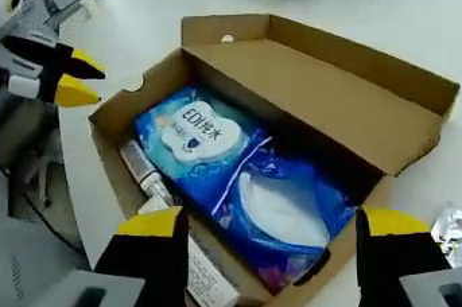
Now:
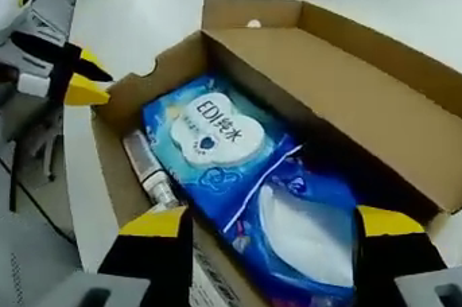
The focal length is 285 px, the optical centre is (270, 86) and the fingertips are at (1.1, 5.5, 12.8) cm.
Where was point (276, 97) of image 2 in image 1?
[251, 101]
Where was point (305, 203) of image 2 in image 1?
[277, 184]
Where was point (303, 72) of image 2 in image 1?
[271, 76]
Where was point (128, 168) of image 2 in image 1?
[126, 174]
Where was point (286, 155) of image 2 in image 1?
[259, 145]
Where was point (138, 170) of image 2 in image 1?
[135, 174]
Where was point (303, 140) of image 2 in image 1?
[273, 133]
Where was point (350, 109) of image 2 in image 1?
[315, 105]
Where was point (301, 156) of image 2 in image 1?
[272, 146]
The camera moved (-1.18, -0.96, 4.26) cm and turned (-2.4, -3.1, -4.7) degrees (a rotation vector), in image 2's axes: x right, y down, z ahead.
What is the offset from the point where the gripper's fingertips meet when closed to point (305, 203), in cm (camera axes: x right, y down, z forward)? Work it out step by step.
Match in image 1: (277, 184)
Lens distortion: too large to triangulate
Depth ≈ 17.9 cm
Right of the camera ≈ 2.3 cm
Down from the camera ≈ 7.9 cm
Offset = (right, down, depth) - fingertips = (2.3, 7.9, 17.9) - (1.1, 5.5, 12.8) = (1.2, 2.4, 5.1) cm
Between the fingers? no
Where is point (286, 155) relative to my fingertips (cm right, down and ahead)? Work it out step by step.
Match in image 1: (259, 145)
Lens distortion: small
Corrected for the turn = (259, 145) rotated by (2.4, 3.1, 4.7) degrees = (270, 132)
Parallax in y = 132 - 155 = -23 px
Pixels from centre = 132 - 86 = 46 px
Depth = (focal length × move down - pixels from centre × move ahead) / parallax = (285 × (-0.96) - 46 × 4.26) / (-23) = (-273.6 - 195.96) / (-23) = -469.56 / (-23) = 20.4 cm
Right of the camera = (x - centre x) × depth / focal length = (286 - 270) × 20.4 / 285 = 1.1 cm
Down from the camera = (y - centre y) × depth / focal length = (155 - 86) × 20.4 / 285 = 4.9 cm
Offset = (right, down, depth) - fingertips = (1.1, 4.9, 20.4) - (1.1, 5.5, 12.8) = (0.0, -0.6, 7.6) cm
Between the fingers? no
